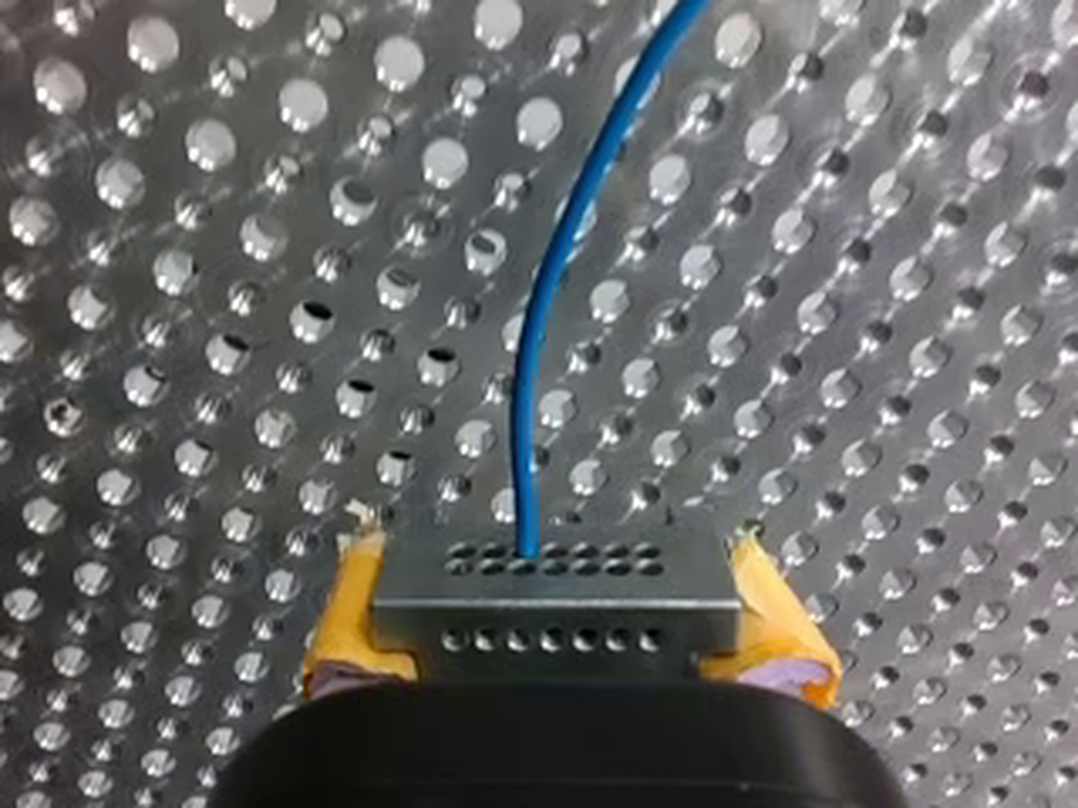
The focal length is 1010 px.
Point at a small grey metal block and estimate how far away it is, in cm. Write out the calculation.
Pixel: (618, 607)
Edge pixels: (375, 602), (736, 602)
Span in pixels = 736 - 375 = 361 px
Actual span ~ 4.0 cm
Distance = focal length * actual span / span in pixels = 1010 * 4.0 / 361 = 11.2 cm
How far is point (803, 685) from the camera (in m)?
0.118
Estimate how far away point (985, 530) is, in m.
0.248
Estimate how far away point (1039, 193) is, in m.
0.206
